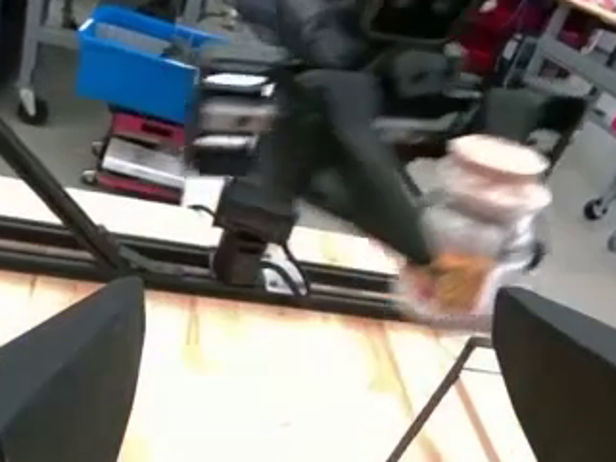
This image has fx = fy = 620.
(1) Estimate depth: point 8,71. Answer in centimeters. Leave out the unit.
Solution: 265.8
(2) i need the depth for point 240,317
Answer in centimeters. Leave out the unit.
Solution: 71.1
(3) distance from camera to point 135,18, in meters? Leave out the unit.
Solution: 2.205
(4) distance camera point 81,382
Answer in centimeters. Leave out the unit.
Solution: 7.7
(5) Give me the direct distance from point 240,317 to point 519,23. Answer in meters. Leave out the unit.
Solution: 4.239
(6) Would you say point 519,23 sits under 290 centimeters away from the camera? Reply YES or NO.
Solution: NO
